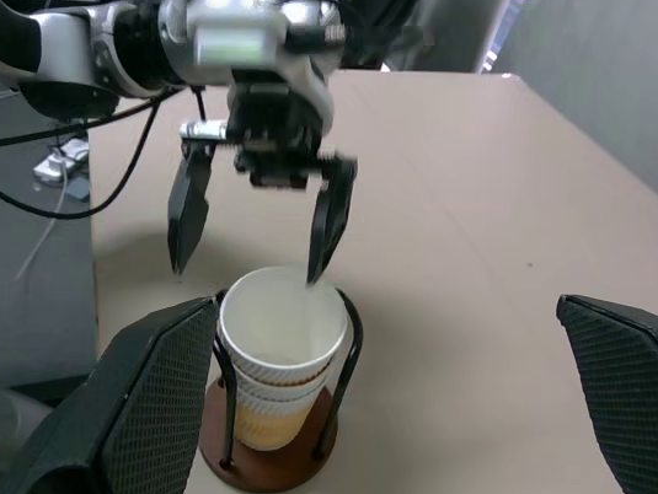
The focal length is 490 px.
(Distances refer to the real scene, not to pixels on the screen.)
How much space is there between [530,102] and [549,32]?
1.106ft

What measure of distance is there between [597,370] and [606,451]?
0.014 m

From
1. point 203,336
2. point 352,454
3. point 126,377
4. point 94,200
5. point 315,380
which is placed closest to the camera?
point 126,377

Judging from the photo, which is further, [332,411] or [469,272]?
[469,272]

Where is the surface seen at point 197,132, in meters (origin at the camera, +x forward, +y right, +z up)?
(0.292, -0.078, 0.068)

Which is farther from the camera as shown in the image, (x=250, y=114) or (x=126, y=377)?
(x=250, y=114)

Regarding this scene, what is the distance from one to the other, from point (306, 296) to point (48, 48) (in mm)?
251

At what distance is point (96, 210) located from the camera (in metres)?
0.472

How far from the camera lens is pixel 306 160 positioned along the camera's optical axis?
11.42 inches

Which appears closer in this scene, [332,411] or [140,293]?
[332,411]

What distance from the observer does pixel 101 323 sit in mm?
393

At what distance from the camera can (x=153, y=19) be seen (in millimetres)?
337

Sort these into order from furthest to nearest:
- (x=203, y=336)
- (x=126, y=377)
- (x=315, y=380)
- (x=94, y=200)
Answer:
(x=94, y=200), (x=315, y=380), (x=203, y=336), (x=126, y=377)

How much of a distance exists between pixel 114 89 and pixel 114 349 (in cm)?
34.2

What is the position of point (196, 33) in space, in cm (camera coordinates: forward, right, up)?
(22.4, -6.0, 9.6)

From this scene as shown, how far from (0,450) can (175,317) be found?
48.7 cm

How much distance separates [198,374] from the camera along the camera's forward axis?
91mm

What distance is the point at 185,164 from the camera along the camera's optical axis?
0.975 feet

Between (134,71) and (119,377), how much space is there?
338 millimetres

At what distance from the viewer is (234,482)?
0.318m

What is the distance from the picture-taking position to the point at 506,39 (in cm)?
124.3

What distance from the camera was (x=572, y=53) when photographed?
1.045 meters

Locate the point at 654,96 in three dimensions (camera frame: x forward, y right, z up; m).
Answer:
(0.889, 0.599, 0.277)
